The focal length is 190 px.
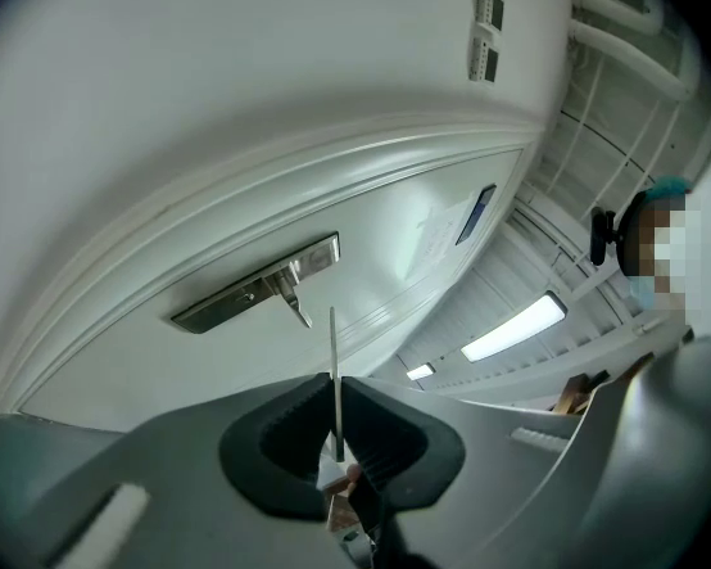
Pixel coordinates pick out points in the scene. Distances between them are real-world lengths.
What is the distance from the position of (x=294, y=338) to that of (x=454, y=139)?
653 mm

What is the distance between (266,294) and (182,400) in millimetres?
546

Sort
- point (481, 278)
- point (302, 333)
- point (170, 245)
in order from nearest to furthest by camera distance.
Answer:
1. point (170, 245)
2. point (302, 333)
3. point (481, 278)

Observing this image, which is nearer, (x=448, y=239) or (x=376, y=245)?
(x=376, y=245)

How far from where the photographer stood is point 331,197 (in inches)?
10.60

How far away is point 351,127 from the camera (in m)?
0.19

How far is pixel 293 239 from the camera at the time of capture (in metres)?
0.29

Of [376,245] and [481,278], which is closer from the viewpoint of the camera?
[376,245]

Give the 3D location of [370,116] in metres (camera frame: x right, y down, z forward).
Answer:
(0.024, -0.207, 0.194)

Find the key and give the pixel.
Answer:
(334, 350)

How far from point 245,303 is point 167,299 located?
13.4 cm

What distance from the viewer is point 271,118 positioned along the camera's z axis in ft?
0.46

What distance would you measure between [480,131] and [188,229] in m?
0.57

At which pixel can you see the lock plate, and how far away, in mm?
(245,294), 304 mm

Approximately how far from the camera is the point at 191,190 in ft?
0.45

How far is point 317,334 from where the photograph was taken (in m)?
0.66

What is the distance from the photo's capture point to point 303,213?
264 millimetres

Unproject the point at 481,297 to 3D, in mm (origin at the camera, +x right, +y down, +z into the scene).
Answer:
(1251, 127, 1764)

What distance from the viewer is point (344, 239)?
0.37 m
